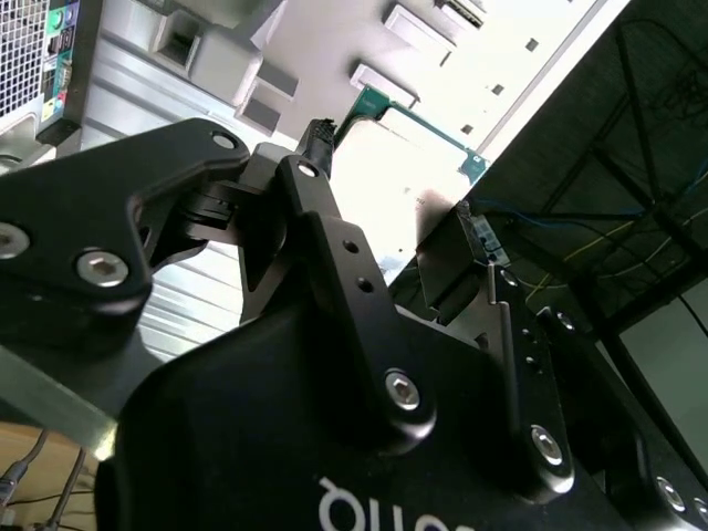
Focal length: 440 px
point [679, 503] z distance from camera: 9 centimeters
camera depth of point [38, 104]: 31 centimeters
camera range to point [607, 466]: 10 centimeters
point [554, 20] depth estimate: 33 centimeters
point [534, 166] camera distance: 127 centimeters
